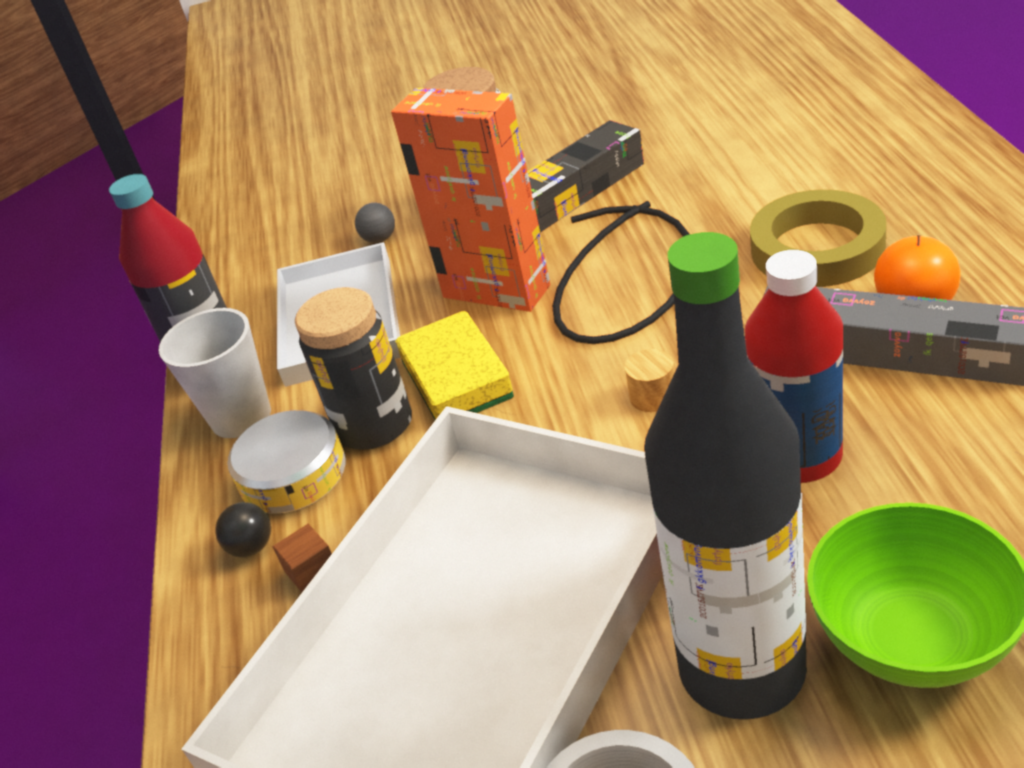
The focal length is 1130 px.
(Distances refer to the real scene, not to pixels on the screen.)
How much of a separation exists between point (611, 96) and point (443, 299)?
38.3 cm

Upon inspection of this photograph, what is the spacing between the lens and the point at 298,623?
727 mm

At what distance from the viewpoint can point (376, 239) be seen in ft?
3.62

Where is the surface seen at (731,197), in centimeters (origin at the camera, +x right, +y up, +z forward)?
(20.7, 17.6, 106.2)

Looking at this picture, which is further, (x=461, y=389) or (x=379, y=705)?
(x=461, y=389)

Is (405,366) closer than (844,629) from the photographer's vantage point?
No

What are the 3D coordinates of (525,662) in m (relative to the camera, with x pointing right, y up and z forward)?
(0.008, -0.174, 0.704)

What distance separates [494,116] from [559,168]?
22.0cm

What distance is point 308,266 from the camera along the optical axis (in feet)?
3.54

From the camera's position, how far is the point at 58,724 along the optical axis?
5.656 ft

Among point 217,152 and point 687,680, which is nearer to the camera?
point 687,680

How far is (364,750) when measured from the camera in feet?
2.23

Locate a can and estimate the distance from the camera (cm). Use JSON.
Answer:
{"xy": [287, 461], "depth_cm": 84.2}

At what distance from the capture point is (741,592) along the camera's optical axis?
57.5 cm

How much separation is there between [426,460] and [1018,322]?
0.43 m

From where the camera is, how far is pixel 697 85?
124.4cm

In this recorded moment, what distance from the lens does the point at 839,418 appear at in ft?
2.48

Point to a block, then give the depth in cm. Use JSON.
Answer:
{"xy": [302, 555], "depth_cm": 77.3}

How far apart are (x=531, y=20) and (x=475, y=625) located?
3.167ft
